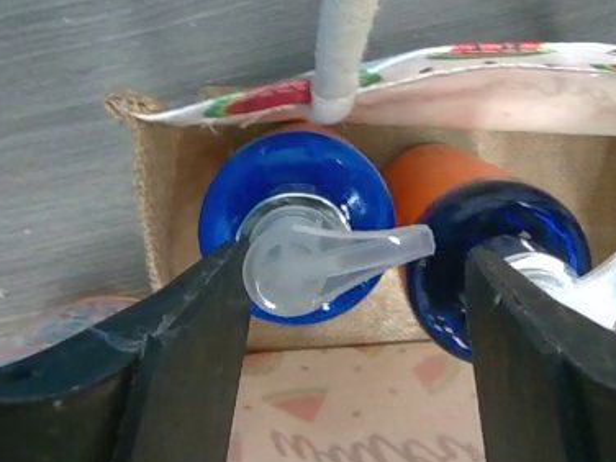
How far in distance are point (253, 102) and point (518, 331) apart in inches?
3.86

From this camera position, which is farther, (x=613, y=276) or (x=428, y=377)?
(x=428, y=377)

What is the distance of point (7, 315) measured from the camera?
0.33 meters

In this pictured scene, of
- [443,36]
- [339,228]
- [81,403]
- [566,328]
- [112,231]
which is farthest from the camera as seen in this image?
[112,231]

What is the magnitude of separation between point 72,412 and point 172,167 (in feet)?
0.41

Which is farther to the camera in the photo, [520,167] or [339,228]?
[520,167]

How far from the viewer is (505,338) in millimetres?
107

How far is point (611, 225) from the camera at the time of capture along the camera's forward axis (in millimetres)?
306

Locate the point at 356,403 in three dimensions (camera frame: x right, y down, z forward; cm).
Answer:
(2.2, 7.5, 28.4)

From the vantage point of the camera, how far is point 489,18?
293 mm

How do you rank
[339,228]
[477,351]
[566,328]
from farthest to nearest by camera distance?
1. [339,228]
2. [477,351]
3. [566,328]

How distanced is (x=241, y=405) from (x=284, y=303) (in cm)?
13.8

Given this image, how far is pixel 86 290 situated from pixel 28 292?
1.09 inches

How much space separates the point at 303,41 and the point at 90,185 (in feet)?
0.41

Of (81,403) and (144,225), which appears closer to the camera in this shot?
(81,403)

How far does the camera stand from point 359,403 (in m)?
0.28

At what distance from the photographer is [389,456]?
25.4cm

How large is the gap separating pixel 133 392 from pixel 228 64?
24.5 centimetres

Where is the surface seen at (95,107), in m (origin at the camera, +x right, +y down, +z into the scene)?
(-0.100, -0.059, 0.309)

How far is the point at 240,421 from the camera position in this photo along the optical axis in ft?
0.85

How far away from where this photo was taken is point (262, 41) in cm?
30.0

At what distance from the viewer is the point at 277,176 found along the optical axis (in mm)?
176

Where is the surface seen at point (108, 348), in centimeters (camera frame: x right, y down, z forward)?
(-2.6, 1.5, 8.9)
